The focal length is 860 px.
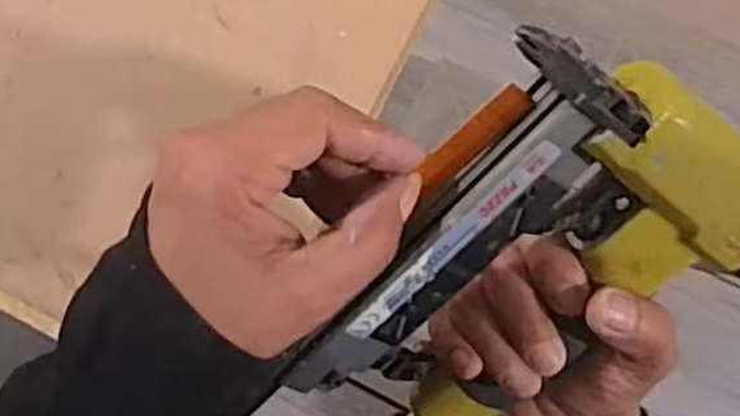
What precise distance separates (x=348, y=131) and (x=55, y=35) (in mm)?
346

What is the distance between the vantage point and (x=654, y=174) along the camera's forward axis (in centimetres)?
29.7

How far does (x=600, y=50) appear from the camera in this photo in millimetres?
545

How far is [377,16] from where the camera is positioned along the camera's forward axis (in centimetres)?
55.2

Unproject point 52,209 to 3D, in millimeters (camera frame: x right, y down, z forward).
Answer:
(-201, 1, 530)

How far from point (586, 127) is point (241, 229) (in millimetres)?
116

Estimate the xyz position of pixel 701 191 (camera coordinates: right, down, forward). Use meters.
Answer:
(0.112, -0.006, 0.309)

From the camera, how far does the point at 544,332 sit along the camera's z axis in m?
0.34

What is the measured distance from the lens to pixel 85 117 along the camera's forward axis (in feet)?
1.77

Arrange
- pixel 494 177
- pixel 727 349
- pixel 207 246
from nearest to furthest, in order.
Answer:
pixel 207 246, pixel 494 177, pixel 727 349

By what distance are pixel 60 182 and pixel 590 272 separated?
1.121ft

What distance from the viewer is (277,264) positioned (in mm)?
263

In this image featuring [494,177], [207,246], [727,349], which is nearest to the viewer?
[207,246]

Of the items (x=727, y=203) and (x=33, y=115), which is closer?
(x=727, y=203)

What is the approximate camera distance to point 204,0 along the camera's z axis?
54.5 cm

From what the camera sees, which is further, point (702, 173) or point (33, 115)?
point (33, 115)

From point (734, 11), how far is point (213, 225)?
0.43m

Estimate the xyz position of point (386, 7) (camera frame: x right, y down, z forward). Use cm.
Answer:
(0.9, -12.7, 55.4)

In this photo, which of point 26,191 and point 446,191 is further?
point 26,191

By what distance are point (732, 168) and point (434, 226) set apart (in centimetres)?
10.2

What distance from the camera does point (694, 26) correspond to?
1.830 ft

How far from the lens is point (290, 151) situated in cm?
26.0

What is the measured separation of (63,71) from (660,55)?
0.38m
